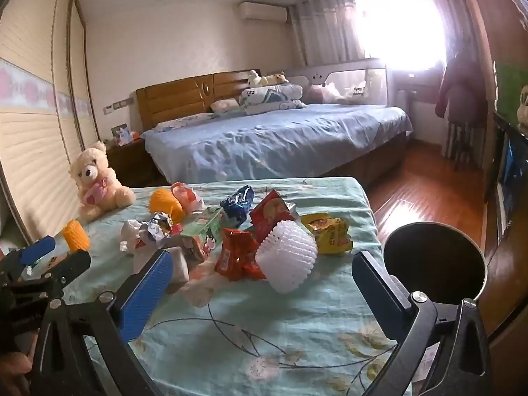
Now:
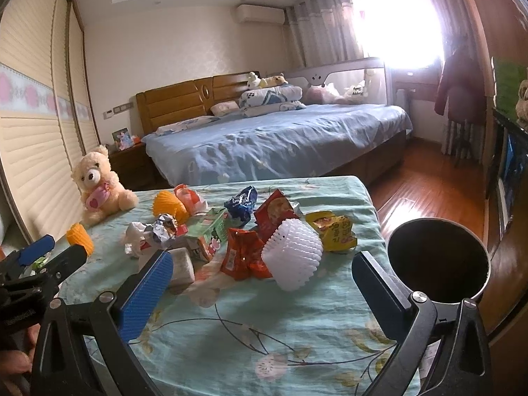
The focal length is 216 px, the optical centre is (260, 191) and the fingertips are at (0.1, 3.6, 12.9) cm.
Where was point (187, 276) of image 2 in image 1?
[181, 275]
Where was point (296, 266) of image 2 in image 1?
[290, 268]
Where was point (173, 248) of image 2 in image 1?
[167, 247]
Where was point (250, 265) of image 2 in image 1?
[244, 265]
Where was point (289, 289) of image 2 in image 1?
[283, 291]
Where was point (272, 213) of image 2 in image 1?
[268, 214]
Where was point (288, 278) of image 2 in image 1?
[282, 280]
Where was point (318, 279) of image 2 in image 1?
[312, 282]
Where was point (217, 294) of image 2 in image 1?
[210, 294]
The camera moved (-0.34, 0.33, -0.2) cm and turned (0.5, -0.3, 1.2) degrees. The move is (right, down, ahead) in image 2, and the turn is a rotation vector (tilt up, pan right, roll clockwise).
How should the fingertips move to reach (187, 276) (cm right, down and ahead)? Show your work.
Same point in image 1: (181, 275)
Lens distortion: too large to triangulate
Estimated depth ≈ 24.2 cm
Right of the camera ≈ -9.1 cm
Down from the camera ≈ 10.6 cm
Offset = (right, down, depth) - fingertips = (-9.1, 10.6, 24.2) - (0.1, 3.6, 12.9) = (-9.2, 7.0, 11.3) cm
Is that point where the fingertips would close? no
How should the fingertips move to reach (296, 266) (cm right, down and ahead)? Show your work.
Same point in image 1: (290, 268)
Lens distortion: small
Corrected for the turn = (290, 268) rotated by (-0.5, 0.3, -1.2) degrees = (293, 270)
Shift in y = 270 - 266 = 4 px, too small to triangulate
Estimated depth ≈ 20.2 cm
Right of the camera ≈ 3.5 cm
Down from the camera ≈ 7.4 cm
Offset = (right, down, depth) - fingertips = (3.5, 7.4, 20.2) - (0.1, 3.6, 12.9) = (3.4, 3.8, 7.3) cm
Is that point where the fingertips would close? no
